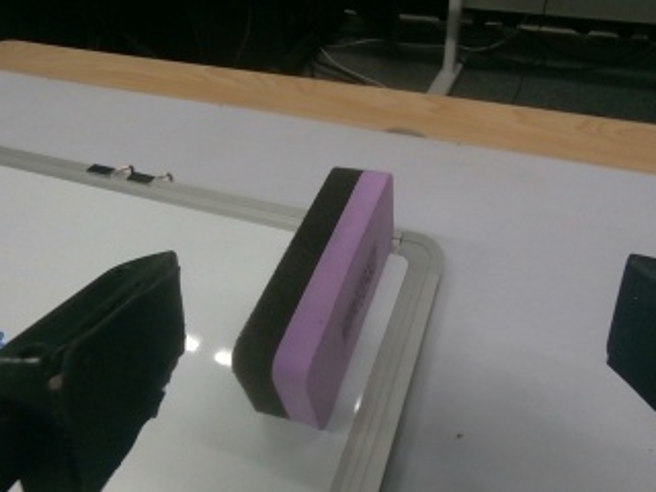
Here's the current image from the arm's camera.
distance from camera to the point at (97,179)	302 millimeters
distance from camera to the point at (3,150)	337 millimeters
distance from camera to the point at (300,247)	181 millimeters
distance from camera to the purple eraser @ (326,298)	162 millimeters
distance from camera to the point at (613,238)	242 millimeters
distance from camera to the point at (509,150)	307 millimeters
